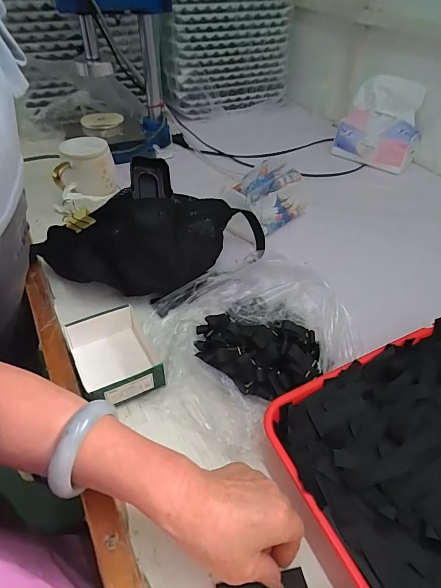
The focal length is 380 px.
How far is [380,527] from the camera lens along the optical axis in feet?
0.99

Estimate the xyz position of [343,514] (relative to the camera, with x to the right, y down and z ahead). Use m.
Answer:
(0.099, 0.179, 0.306)

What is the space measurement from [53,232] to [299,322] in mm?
349

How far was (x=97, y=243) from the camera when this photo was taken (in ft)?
1.56

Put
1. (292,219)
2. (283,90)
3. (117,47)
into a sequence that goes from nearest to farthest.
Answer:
(292,219), (117,47), (283,90)

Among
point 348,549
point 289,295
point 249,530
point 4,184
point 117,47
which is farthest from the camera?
point 117,47

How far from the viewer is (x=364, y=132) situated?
779mm

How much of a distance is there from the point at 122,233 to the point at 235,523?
331 millimetres

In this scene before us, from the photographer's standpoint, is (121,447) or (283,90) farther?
(283,90)

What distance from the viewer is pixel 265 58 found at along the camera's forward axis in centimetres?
94.7

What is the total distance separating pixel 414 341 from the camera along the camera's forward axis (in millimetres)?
424

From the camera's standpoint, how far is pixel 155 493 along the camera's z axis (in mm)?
253

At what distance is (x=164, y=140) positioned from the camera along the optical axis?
2.763 feet

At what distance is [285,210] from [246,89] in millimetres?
507

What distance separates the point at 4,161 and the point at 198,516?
331 millimetres

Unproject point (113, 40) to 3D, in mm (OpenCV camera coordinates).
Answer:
(-222, -523, 779)

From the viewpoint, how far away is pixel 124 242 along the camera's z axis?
0.46m

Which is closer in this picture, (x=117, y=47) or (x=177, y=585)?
(x=177, y=585)

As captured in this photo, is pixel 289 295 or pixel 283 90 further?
pixel 283 90

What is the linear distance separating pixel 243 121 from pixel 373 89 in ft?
1.22

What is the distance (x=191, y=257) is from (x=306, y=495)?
11.77 inches

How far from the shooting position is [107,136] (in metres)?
0.78

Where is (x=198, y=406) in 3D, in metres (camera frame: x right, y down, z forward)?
(-0.022, 0.117, 0.389)
